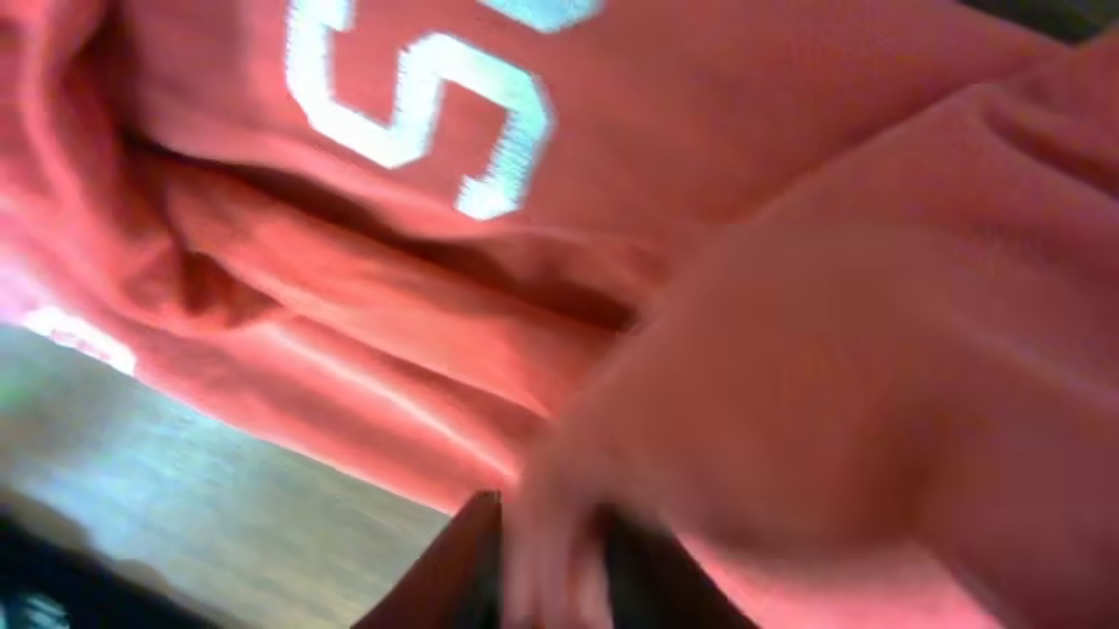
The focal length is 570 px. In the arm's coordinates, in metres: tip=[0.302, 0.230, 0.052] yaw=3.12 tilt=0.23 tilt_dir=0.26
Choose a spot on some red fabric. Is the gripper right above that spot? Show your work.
Red fabric: pixel (378, 325)
Where the gripper would land: (599, 369)
Gap right in the image ≈ -0.055 m
Gap up in the image ≈ 0.006 m
Image right, in the arm's axes = (cos(yaw), sin(yaw)) = (cos(3.12), sin(3.12)) = (-1.000, 0.022)
Image up, in the arm's axes = (-sin(yaw), cos(yaw)) = (-0.022, -1.000)
Move = gap right × image right + gap up × image up = -0.055 × (-1.000, 0.022) + 0.006 × (-0.022, -1.000) = (0.055, -0.007) m
Goal = tip + move = (0.302, 0.230) + (0.055, -0.007) = (0.357, 0.223) m
Distance to move = √(0.055² + (-0.007)²) = 0.055 m
Lined up (within 0.02 m)? 0.055 ≥ 0.02, so no
